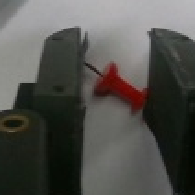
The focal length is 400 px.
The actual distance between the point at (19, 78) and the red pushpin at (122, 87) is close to 29 millimeters.
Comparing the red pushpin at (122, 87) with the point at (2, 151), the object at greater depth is the red pushpin at (122, 87).
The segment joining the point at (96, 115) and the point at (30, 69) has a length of 23 millimeters.
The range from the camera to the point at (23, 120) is 71 millimeters.
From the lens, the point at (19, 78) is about 111 millimeters away.
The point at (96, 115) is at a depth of 113 millimeters.
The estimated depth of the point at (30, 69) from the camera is 111 millimeters.
